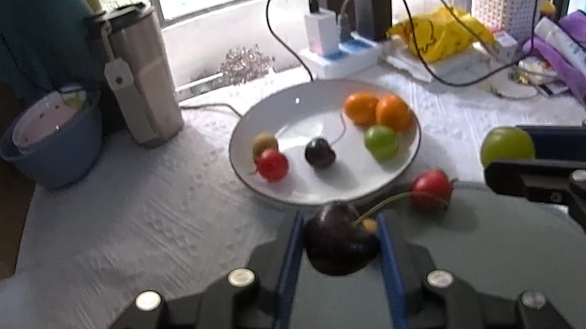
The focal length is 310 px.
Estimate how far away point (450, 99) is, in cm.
35.8
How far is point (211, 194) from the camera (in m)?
0.271
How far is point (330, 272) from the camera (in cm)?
10.7
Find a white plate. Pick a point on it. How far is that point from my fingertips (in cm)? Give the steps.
Where the fingertips would meet: at (336, 223), depth ≈ 13.1 cm
White plate: at (301, 113), depth ≈ 34.1 cm
Ahead = object depth − fingertip depth = 34.1 − 13.1 = 21.0 cm
Right of the fingertips ≈ -3.9 cm
Down from the fingertips ≈ -6.6 cm
Distance = √(ahead² + right² + down²) = √(21.0² + (-3.9)² + (-6.6)²) = 22.4 cm
